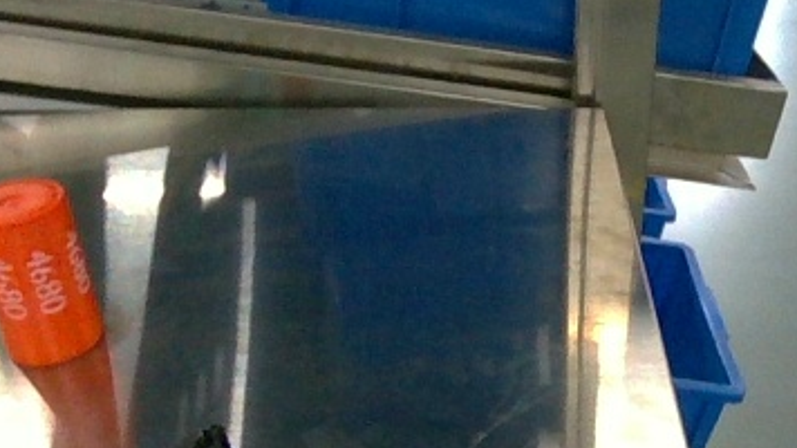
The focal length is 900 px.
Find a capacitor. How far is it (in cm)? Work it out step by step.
Position in the image: (34, 274)
Edges: (6, 183), (60, 363)
Size in pixels = √((60 − 6)² + (363 − 183)²) = 188 px
Real size ≈ 9.3 cm
Depth = focal length × real size / size in pixels = 900 × 9.3 / 188 = 44.5 cm
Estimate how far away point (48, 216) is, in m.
0.419
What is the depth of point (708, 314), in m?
1.216
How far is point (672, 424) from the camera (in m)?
0.417
